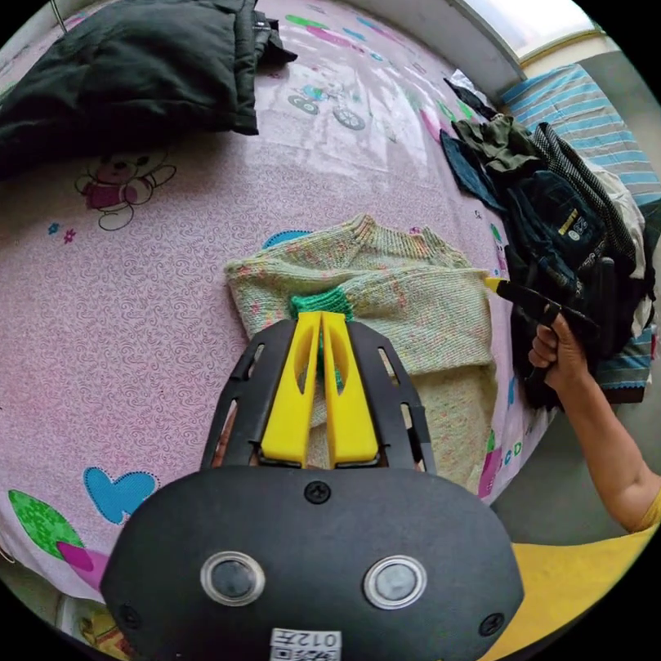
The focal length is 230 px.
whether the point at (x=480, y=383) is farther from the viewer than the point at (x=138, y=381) Yes.
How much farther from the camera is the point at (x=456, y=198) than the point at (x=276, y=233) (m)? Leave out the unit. 0.180
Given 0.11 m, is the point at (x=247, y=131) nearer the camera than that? No.
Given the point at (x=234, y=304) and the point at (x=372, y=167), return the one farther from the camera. point at (x=372, y=167)
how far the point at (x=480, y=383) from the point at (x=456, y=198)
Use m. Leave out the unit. 0.388
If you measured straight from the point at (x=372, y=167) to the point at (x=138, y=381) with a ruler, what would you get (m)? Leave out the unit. 0.429
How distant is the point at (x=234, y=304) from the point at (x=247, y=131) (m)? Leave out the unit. 0.187
